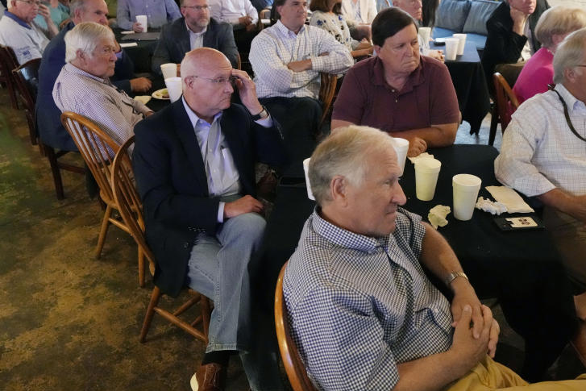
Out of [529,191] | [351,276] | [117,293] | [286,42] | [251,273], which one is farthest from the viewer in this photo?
[286,42]

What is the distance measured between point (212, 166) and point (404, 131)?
2.90ft

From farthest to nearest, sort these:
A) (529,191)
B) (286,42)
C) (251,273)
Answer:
(286,42) > (529,191) > (251,273)

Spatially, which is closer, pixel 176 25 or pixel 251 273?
pixel 251 273

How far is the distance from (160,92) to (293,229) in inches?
71.2

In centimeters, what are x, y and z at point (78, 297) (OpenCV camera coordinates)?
(-107, 51, 257)

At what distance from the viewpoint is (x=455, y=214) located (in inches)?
61.6

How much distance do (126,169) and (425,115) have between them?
1.44 metres

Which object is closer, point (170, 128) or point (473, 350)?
point (473, 350)

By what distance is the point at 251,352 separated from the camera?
174 cm

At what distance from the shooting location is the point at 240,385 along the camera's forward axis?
6.65 feet

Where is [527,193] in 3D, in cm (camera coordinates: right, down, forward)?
(87, -1, 178)

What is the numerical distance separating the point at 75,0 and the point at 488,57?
3.14m

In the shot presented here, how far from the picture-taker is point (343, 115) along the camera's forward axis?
7.67 feet

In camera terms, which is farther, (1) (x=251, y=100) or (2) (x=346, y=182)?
(1) (x=251, y=100)

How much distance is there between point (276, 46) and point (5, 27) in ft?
7.56

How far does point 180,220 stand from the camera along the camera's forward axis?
75.1 inches

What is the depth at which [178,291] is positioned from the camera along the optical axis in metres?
1.94

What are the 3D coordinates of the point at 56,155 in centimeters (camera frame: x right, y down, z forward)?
(-155, -26, 332)

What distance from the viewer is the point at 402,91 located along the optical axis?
88.5 inches

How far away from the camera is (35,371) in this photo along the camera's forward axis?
2157 mm

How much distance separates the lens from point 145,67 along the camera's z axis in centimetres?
407

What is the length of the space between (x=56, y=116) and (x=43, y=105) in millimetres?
125
